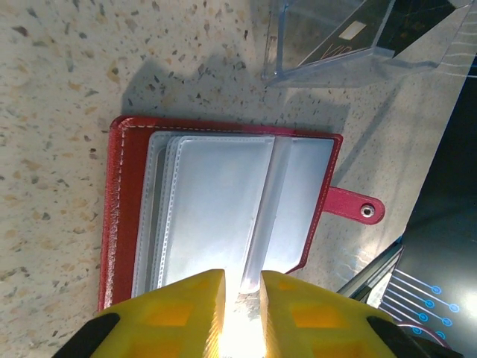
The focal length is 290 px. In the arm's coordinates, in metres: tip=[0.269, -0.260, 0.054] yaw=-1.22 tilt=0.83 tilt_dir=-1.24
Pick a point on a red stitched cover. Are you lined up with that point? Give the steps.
Red stitched cover: at (130, 133)
Where the gripper would land if it went straight down: (181, 240)
Error right in the picture ≈ -0.010 m
Error up in the picture ≈ 0.045 m
Picture right, in the arm's axes = (cos(yaw), sin(yaw)) = (cos(-1.22), sin(-1.22)) = (0.344, -0.939)
Picture up, in the arm's axes = (-sin(yaw), cos(yaw)) = (0.939, 0.344)
Move = error right × picture right + error up × picture up = -0.010 × (0.344, -0.939) + 0.045 × (0.939, 0.344) = (0.039, 0.025) m
Target = tip + move = (0.269, -0.260) + (0.039, 0.025) = (0.308, -0.235) m
Length of the move = √(0.039² + 0.025²) = 0.046 m
Lined up (within 0.02 m)? 0.046 ≥ 0.02, so no
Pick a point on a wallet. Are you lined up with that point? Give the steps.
Wallet: at (204, 194)
Where the gripper would land if it went straight down: (181, 240)
Error right in the picture ≈ 0.013 m
Error up in the picture ≈ 0.015 m
Picture right, in the arm's axes = (cos(yaw), sin(yaw)) = (cos(-1.22), sin(-1.22)) = (0.344, -0.939)
Picture up, in the arm's axes = (-sin(yaw), cos(yaw)) = (0.939, 0.344)
Move = error right × picture right + error up × picture up = 0.013 × (0.344, -0.939) + 0.015 × (0.939, 0.344) = (0.019, -0.007) m
Target = tip + move = (0.269, -0.260) + (0.019, -0.007) = (0.288, -0.267) m
Length of the move = √(0.019² + (-0.007)²) = 0.02025 m
Lined up (within 0.02 m)? 0.02025 ≥ 0.02, so no
